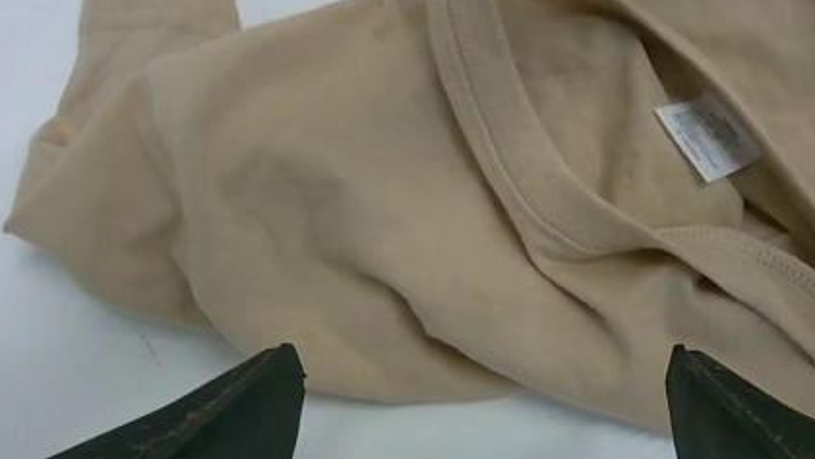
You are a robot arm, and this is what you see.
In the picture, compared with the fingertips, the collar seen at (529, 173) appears higher.
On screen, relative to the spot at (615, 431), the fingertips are higher.
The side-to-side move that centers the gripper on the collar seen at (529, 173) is 0.012 metres to the right.
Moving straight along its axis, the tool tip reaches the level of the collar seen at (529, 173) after 0.098 metres.
